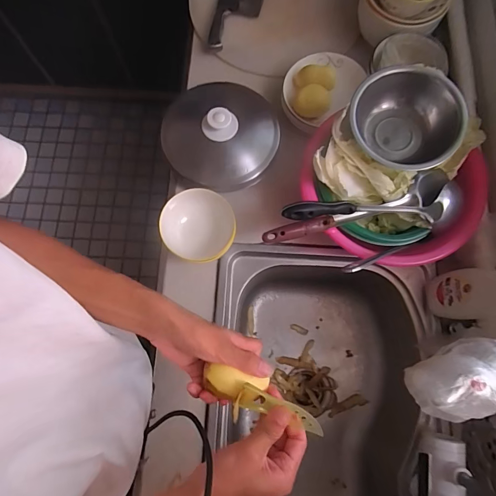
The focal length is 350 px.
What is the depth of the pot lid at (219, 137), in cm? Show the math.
Endpoints: (160, 137), (280, 137)
Actual size ≈ 23.3 cm
Apparent size = 280 - 160 = 120 px
Depth = focal length × actual size / apparent size = 350 × 23.3 / 120 = 68.0 cm
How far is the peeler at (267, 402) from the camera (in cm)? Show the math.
Endpoints: (233, 411), (321, 427)
Actual size ≈ 10.1 cm
Apparent size = √((321 - 233)² + (427 - 411)²) = 89 px
Depth = focal length × actual size / apparent size = 350 × 10.1 / 89 = 39.7 cm
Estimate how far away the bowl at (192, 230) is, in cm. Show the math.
Endpoints: (158, 225), (236, 225)
Actual size ≈ 13.9 cm
Apparent size = 236 - 158 = 78 px
Depth = focal length × actual size / apparent size = 350 × 13.9 / 78 = 62.4 cm
